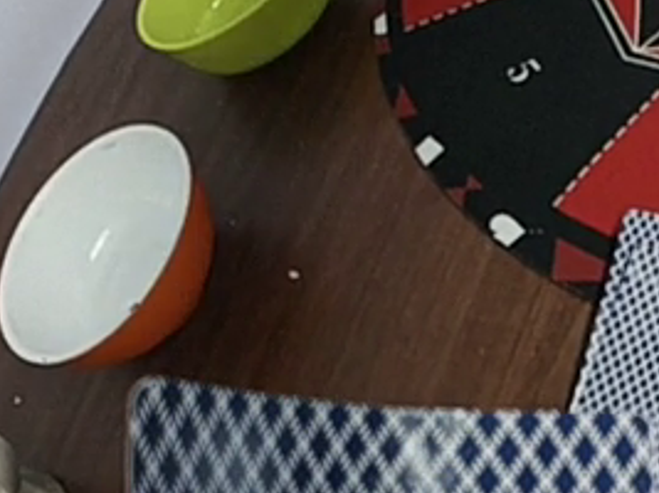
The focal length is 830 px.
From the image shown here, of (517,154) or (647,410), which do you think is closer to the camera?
(647,410)

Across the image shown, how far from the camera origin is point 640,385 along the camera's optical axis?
0.836 ft

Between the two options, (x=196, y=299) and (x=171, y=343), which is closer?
(x=196, y=299)

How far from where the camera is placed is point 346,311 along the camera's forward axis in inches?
13.22

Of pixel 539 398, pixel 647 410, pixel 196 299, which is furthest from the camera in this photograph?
pixel 196 299

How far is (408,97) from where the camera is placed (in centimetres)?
37.6

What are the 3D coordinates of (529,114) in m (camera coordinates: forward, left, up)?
(0.336, -0.081, 0.056)

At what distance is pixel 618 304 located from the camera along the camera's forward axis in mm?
268

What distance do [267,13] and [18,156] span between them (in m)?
0.245

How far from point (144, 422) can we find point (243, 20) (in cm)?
33.7

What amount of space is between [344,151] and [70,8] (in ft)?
1.031

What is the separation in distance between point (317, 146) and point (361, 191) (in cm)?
4.2

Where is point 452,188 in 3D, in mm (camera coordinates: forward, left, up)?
(337, -50, 24)

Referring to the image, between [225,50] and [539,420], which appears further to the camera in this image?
[225,50]

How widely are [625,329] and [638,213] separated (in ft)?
0.145

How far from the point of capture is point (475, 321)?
11.95 inches

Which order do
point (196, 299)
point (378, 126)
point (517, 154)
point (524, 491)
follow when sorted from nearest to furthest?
point (524, 491) < point (517, 154) < point (196, 299) < point (378, 126)

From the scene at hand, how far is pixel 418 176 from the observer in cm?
35.2

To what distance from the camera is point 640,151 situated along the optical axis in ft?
0.986

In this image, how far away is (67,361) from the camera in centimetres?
32.8

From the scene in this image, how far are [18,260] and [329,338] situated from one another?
0.529ft

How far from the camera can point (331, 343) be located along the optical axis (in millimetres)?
332

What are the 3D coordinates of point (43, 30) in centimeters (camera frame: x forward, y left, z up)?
(57.1, 20.7, 16.0)
